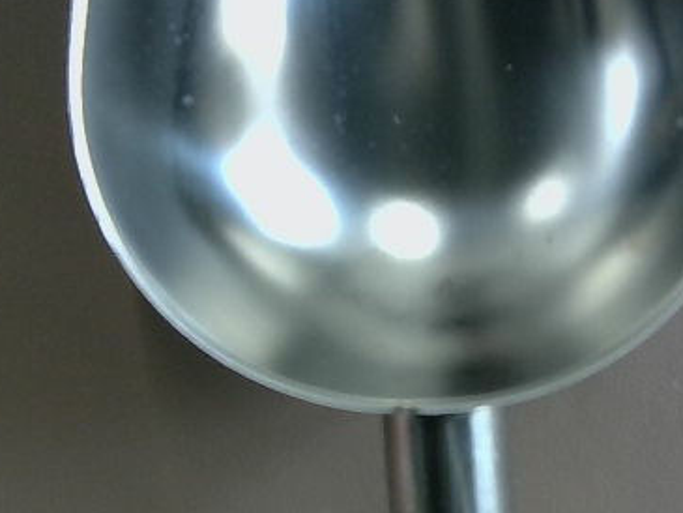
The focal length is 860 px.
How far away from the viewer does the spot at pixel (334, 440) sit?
about 0.173m

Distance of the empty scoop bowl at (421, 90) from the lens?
about 0.131m

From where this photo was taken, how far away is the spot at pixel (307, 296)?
about 0.123m

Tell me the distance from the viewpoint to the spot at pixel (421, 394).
about 0.113m

